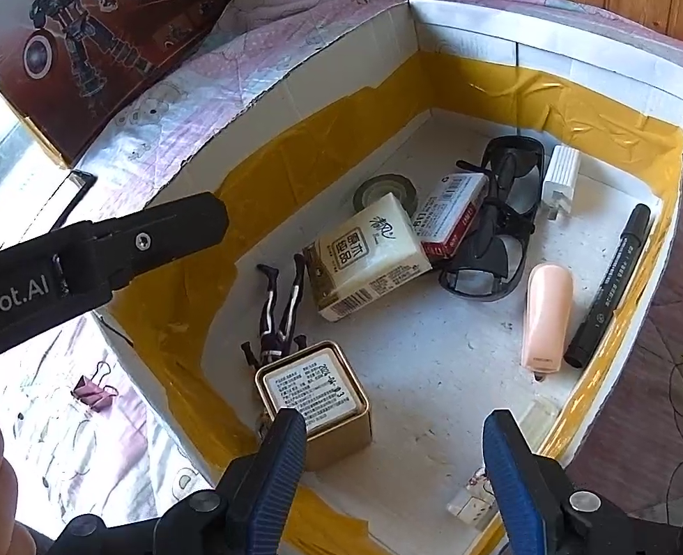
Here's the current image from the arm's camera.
**Say the depth of the white plug near [561, 174]. Roughly is fine.**
26 centimetres.

**How long would a straight line from the marker near [610, 281] to the box near [603, 66] be? Roughly is fine.**
14 centimetres.

**Depth to pixel [196, 315], please. Roughly is fine.**
27 centimetres.

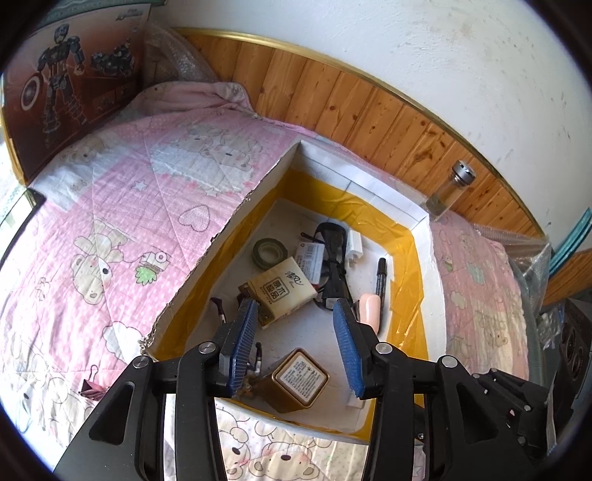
**Say the depth of the gold tin near [299, 381]. Roughly is fine.**
18 centimetres.

**How long would a straight line from the pink quilt near [110, 207] to the gold tin near [299, 381] be? Roughly is fine.**
35 centimetres.

**Depth to the pink quilt near [110, 207], please. Roughly is fine.**
27 centimetres.

